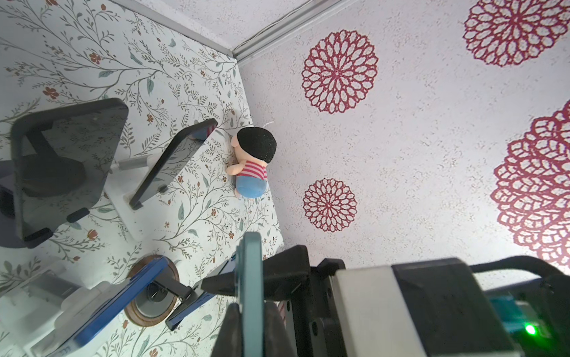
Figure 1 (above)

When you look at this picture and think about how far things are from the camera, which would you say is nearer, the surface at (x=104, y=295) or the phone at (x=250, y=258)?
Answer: Closer: the phone at (x=250, y=258)
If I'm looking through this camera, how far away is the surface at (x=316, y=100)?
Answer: Roughly 0.722 m from the viewpoint.
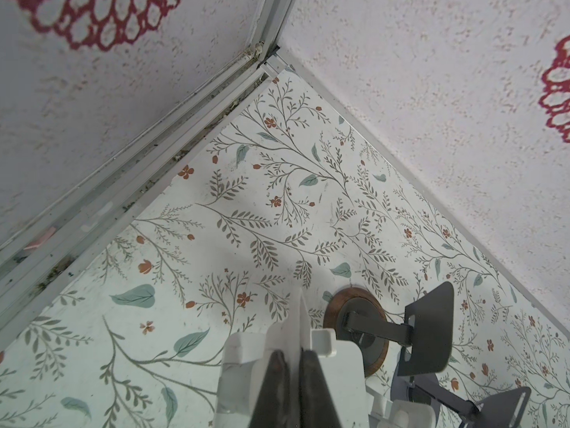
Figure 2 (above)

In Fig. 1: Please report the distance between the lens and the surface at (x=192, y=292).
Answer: About 0.300 m.
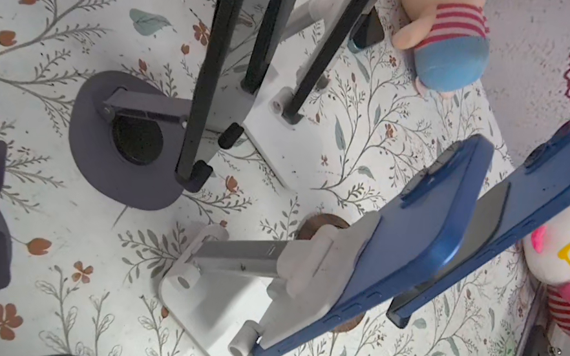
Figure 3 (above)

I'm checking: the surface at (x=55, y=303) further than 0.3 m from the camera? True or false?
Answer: false
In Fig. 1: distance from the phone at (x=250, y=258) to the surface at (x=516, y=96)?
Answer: Around 0.740 m, point to point.
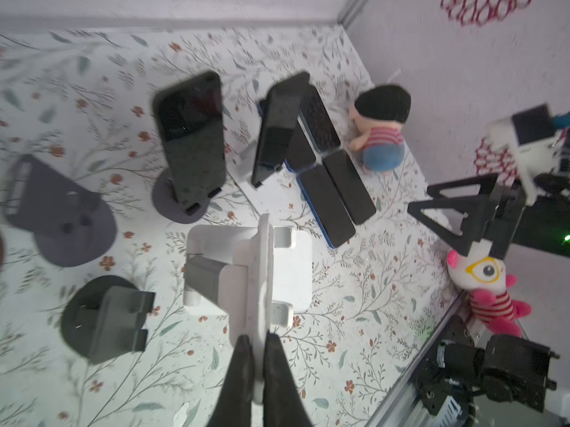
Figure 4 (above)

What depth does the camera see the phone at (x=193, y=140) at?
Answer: 0.231 m or so.
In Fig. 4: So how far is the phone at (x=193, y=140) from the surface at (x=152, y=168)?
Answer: 0.142 m or so.
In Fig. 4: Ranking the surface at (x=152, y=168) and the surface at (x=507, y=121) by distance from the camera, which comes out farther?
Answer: The surface at (x=152, y=168) is farther.
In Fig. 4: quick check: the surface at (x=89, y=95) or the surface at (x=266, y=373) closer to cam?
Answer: The surface at (x=266, y=373), it seems.
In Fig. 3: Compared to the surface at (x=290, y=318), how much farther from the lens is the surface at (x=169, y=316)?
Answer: Approximately 0.054 m.
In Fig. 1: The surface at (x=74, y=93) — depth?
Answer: Roughly 0.271 m from the viewpoint.
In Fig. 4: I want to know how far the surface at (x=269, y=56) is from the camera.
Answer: Estimated at 0.509 m.
